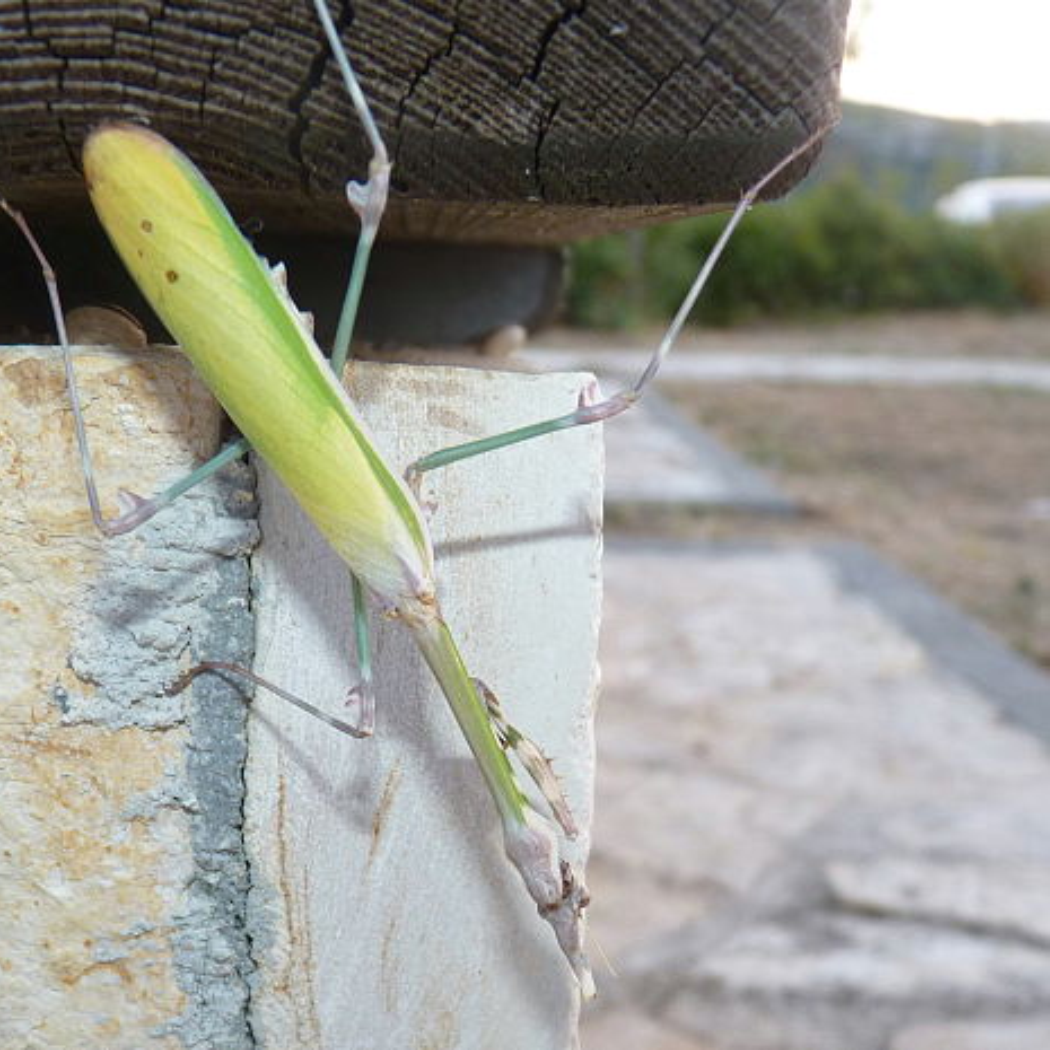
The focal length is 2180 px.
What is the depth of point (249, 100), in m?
0.147
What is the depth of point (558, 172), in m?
0.149
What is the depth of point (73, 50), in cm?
14.5
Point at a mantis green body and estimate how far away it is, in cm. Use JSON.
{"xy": [315, 452], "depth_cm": 15.2}
